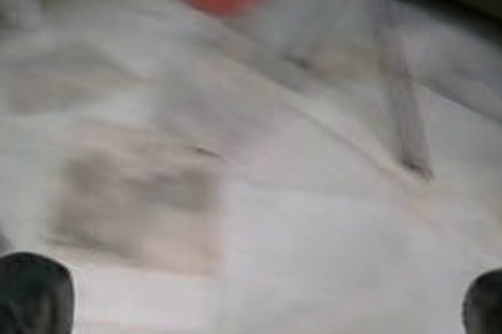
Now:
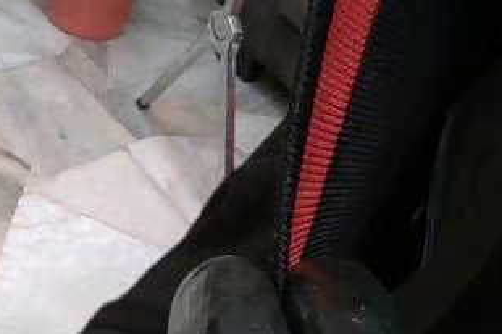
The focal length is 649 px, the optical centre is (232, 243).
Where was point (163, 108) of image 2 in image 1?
[324, 59]
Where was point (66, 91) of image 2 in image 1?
[228, 71]
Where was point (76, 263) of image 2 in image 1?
[288, 234]
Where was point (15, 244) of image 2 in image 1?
[228, 231]
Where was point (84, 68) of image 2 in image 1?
[238, 45]
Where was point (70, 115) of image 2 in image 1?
[238, 94]
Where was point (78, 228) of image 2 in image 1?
[279, 200]
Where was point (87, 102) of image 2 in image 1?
[250, 76]
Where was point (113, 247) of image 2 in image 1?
[314, 209]
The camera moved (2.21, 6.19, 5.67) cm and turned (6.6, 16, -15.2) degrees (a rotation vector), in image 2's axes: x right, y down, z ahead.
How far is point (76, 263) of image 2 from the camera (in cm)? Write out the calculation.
Same point in image 1: (288, 234)
Lens distortion: small
With the camera's turn undone = (288, 234) rotated by (-6.6, -16, 15.2) degrees = (97, 300)
Shift in y = 300 - 263 = 37 px
Pixels from centre = 300 - 243 = 57 px
Depth = (focal length * move down - pixels from centre * move ahead) / shift = (649 * 6.19 - 57 * 5.67) / 37 = (4017.31 - 323.19) / 37 = 3694.12 / 37 = 99.8 cm
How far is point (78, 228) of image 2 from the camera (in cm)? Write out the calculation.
Same point in image 1: (279, 200)
Lens distortion: small
With the camera's turn undone = (279, 200) rotated by (-6.6, -16, 15.2) degrees = (98, 264)
Shift in y = 264 - 228 = 36 px
Pixels from centre = 264 - 243 = 21 px
Depth = (focal length * move down - pixels from centre * move ahead) / shift = (649 * 6.19 - 21 * 5.67) / 36 = (4017.31 - 119.07) / 36 = 3898.24 / 36 = 108.3 cm
